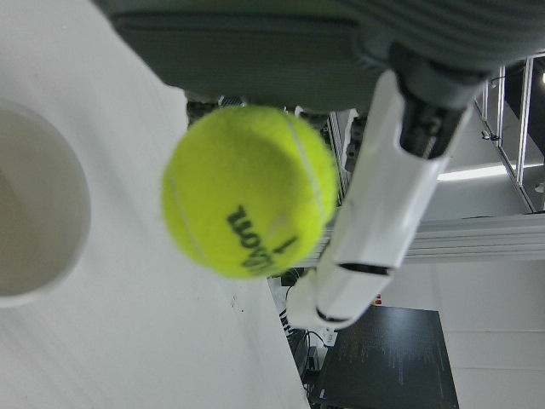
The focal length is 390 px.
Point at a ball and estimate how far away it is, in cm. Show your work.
Location: (250, 175)
Edge pixels: (163, 192), (335, 192)
Size in pixels = 335 - 163 = 172 px
Real size ≈ 5.4 cm
Depth = focal length · real size / size in pixels = 390 · 5.4 / 172 = 12.2 cm
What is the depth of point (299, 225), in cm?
11.7
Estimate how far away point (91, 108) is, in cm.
35.2
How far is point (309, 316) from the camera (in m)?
0.125
